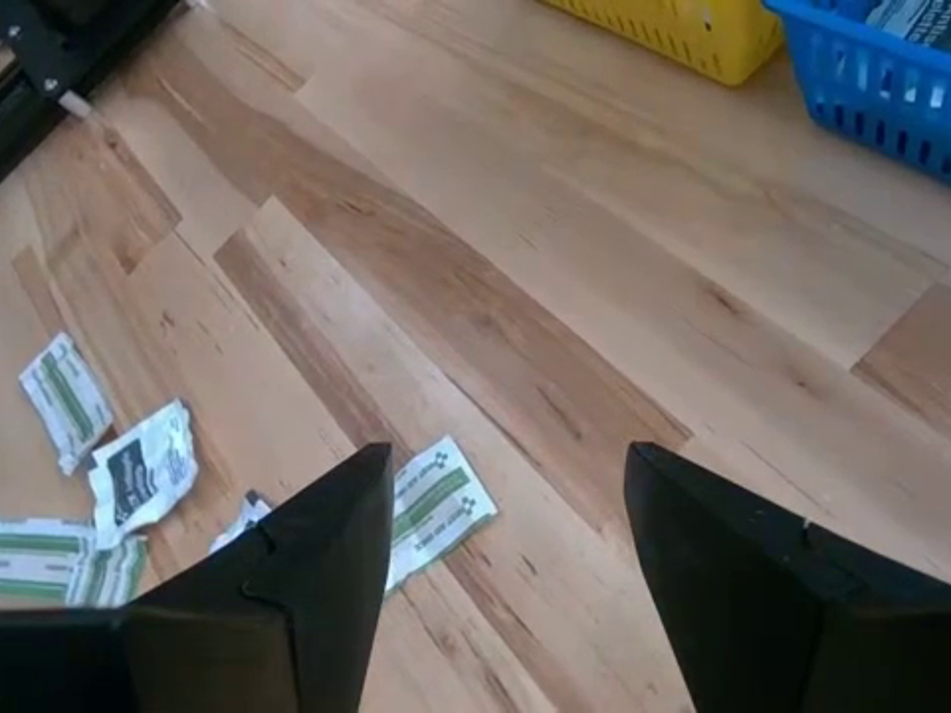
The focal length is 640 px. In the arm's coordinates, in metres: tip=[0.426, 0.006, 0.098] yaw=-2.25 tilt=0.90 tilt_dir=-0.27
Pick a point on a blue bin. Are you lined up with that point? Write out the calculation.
Blue bin: pixel (942, 111)
Where the gripper would land if lowered vertically: (649, 552)
Gap right in the picture ~ 0.097 m
Gap up in the picture ~ 0.103 m
Picture right, in the arm's axes = (cos(yaw), sin(yaw)) = (cos(-2.25), sin(-2.25)) = (-0.628, -0.778)
Picture up, in the arm's axes = (-sin(yaw), cos(yaw)) = (0.778, -0.628)
Move = gap right * picture right + gap up * picture up = 0.097 * (-0.628, -0.778) + 0.103 * (0.778, -0.628) = (0.019, -0.140) m
Goal = tip + move = (0.426, 0.006) + (0.019, -0.140) = (0.445, -0.134) m
Length of the move = sqrt(0.019**2 + (-0.140)**2) = 0.141 m
Lined up (within 0.02 m)? 0.141 >= 0.02, so no
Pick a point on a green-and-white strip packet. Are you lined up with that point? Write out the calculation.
Green-and-white strip packet: pixel (56, 379)
Where the gripper would land if lowered vertically: (649, 552)
Gap right in the picture ~ -0.290 m
Gap up in the picture ~ 0.103 m
Picture right, in the arm's axes = (cos(yaw), sin(yaw)) = (cos(-2.25), sin(-2.25)) = (-0.628, -0.778)
Picture up, in the arm's axes = (-sin(yaw), cos(yaw)) = (0.778, -0.628)
Move = gap right * picture right + gap up * picture up = -0.290 * (-0.628, -0.778) + 0.103 * (0.778, -0.628) = (0.262, 0.161) m
Goal = tip + move = (0.426, 0.006) + (0.262, 0.161) = (0.688, 0.167) m
Length of the move = sqrt(0.262**2 + 0.161**2) = 0.308 m
Lined up (within 0.02 m)? 0.308 >= 0.02, so no
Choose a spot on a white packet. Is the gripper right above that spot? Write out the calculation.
White packet: pixel (143, 472)
Where the gripper would land if lowered vertically: (649, 552)
Gap right in the picture ~ -0.209 m
Gap up in the picture ~ 0.044 m
Picture right, in the arm's axes = (cos(yaw), sin(yaw)) = (cos(-2.25), sin(-2.25)) = (-0.628, -0.778)
Picture up, in the arm's axes = (-sin(yaw), cos(yaw)) = (0.778, -0.628)
Move = gap right * picture right + gap up * picture up = -0.209 * (-0.628, -0.778) + 0.044 * (0.778, -0.628) = (0.165, 0.135) m
Goal = tip + move = (0.426, 0.006) + (0.165, 0.135) = (0.591, 0.141) m
Length of the move = sqrt(0.165**2 + 0.135**2) = 0.213 m
Lined up (within 0.02 m)? 0.213 >= 0.02, so no
